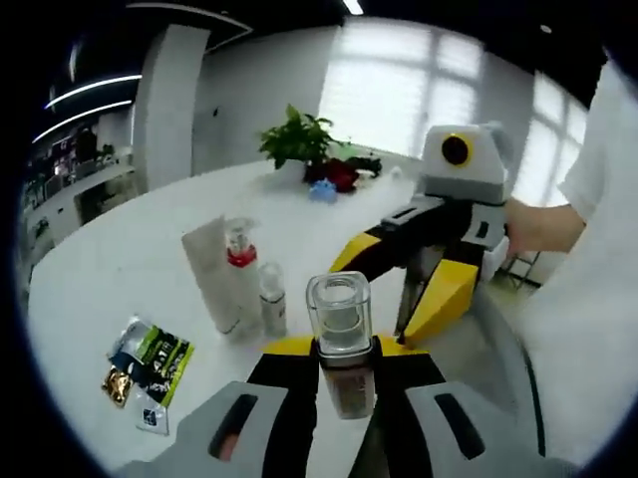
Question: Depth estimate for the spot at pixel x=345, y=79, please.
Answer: 1755 millimetres.

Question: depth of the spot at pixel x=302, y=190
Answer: 913 millimetres.

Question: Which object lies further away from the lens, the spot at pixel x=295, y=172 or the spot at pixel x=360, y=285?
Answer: The spot at pixel x=295, y=172.

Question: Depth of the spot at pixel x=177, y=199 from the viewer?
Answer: 662 millimetres.

